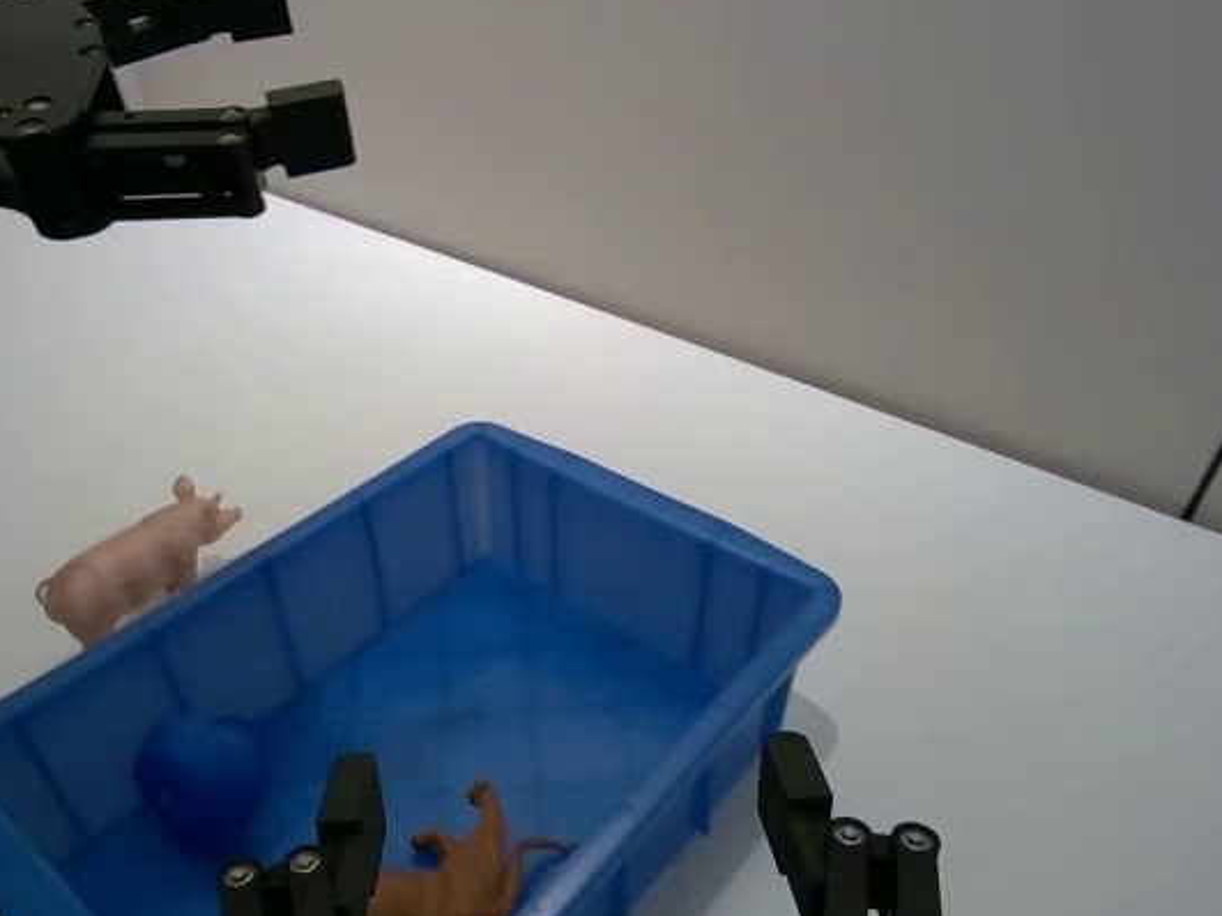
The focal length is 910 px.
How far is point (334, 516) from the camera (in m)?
0.345
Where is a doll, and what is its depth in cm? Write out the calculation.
Pixel: (136, 567)
Endpoints: (59, 625), (223, 502)
Size in pixels = √((223 - 59)² + (625 - 502)²) = 205 px
Real size ≈ 8.3 cm
Distance = focal length × real size / size in pixels = 910 × 8.3 / 205 = 36.8 cm
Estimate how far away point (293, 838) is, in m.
0.313
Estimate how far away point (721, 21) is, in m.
0.494
